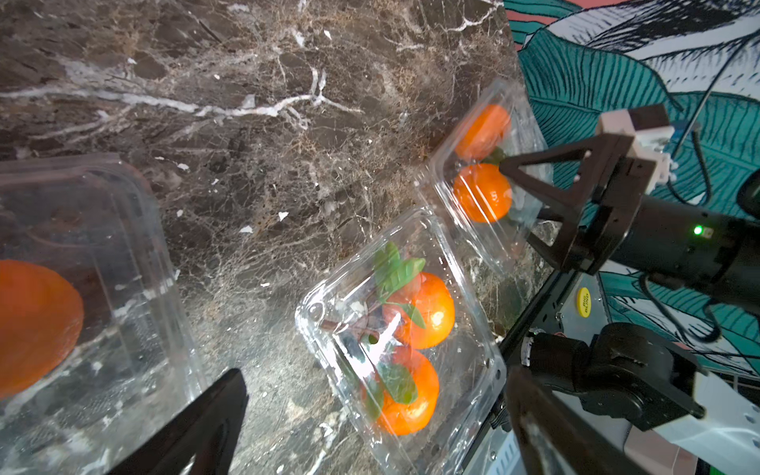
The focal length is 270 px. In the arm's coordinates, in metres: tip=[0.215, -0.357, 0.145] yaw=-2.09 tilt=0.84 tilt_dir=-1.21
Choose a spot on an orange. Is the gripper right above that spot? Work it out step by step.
Orange: at (492, 205)
Spot straight below the gripper: (273, 323)
Gap right in the image ≈ 0.188 m
Gap up in the image ≈ 0.097 m
Image right, in the arm's axes = (cos(yaw), sin(yaw)) = (cos(-2.09), sin(-2.09)) = (-0.496, -0.868)
Image up, in the arm's axes = (-sin(yaw), cos(yaw)) = (0.868, -0.496)
Move = gap right × image right + gap up × image up = 0.188 × (-0.496, -0.868) + 0.097 × (0.868, -0.496) = (-0.009, -0.211) m
New position = tip + move = (0.215, -0.357) + (-0.009, -0.211) = (0.206, -0.568) m
Distance to move = √((-0.009)² + (-0.211)²) = 0.211 m
Lined up (within 0.02 m)? 0.211 ≥ 0.02, so no
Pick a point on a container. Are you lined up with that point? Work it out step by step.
Container: at (80, 225)
Spot straight below the gripper: (273, 323)
Gap right in the image ≈ -0.107 m
Gap up in the image ≈ 0.060 m
Image right, in the arm's axes = (cos(yaw), sin(yaw)) = (cos(-2.09), sin(-2.09)) = (-0.496, -0.868)
Image up, in the arm's axes = (-sin(yaw), cos(yaw)) = (0.868, -0.496)
Move = gap right × image right + gap up × image up = -0.107 × (-0.496, -0.868) + 0.060 × (0.868, -0.496) = (0.105, 0.063) m
New position = tip + move = (0.215, -0.357) + (0.105, 0.063) = (0.320, -0.294) m
Distance to move = √(0.105² + 0.063²) = 0.122 m
Lined up (within 0.02 m)? 0.122 ≥ 0.02, so no
